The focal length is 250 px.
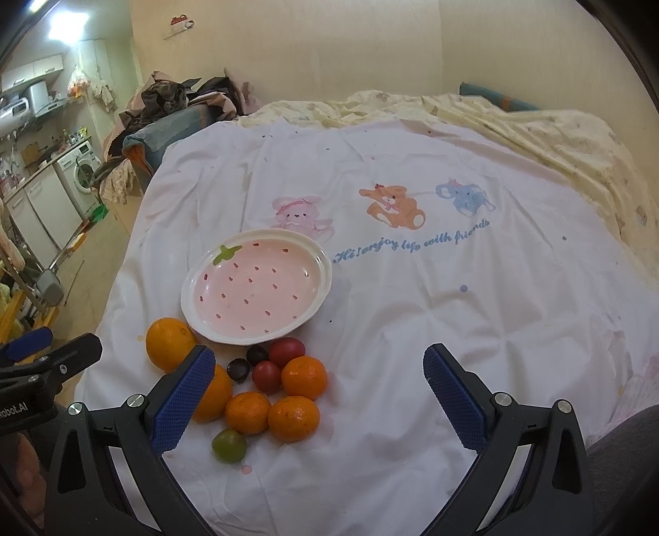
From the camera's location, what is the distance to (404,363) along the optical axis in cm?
23.1

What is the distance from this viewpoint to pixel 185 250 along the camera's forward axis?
1.253ft

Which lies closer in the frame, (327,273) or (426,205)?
(327,273)

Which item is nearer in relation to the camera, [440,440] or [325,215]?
[440,440]

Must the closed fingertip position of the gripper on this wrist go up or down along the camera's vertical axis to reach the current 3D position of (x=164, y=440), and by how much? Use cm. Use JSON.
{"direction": "down", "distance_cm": 1.7}

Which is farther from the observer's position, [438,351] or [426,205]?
[426,205]

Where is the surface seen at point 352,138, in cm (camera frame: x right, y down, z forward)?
(9.7, -40.8, 68.1)

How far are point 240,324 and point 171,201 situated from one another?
36.1 cm

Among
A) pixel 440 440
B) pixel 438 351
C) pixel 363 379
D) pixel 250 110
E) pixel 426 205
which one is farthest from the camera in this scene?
pixel 250 110

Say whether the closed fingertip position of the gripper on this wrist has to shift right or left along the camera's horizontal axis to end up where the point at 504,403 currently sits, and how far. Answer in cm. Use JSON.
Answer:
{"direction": "right", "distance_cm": 5.8}

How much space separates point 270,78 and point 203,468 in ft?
5.69

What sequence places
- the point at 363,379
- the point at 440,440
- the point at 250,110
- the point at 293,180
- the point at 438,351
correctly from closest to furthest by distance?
1. the point at 438,351
2. the point at 440,440
3. the point at 363,379
4. the point at 293,180
5. the point at 250,110

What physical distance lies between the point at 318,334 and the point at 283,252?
0.490 feet

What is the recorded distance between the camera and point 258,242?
0.38 m

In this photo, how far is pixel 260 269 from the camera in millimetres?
362

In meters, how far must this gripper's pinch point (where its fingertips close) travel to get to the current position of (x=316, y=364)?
0.11

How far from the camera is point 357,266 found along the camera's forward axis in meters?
0.33

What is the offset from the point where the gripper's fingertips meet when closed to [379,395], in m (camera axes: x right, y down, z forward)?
(0.053, 0.073, 0.079)

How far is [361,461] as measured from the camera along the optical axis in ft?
0.53

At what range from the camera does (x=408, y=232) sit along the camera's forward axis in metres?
0.38

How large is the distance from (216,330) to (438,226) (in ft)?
1.17

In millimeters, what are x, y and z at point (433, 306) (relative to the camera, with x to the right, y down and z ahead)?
(137, 39, 284)

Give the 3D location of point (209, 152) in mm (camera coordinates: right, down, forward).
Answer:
(-313, -345, 613)

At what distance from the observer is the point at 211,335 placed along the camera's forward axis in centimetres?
25.6

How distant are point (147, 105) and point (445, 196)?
0.99 meters

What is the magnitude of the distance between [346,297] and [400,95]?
1.22 metres

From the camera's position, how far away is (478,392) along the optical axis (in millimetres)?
66
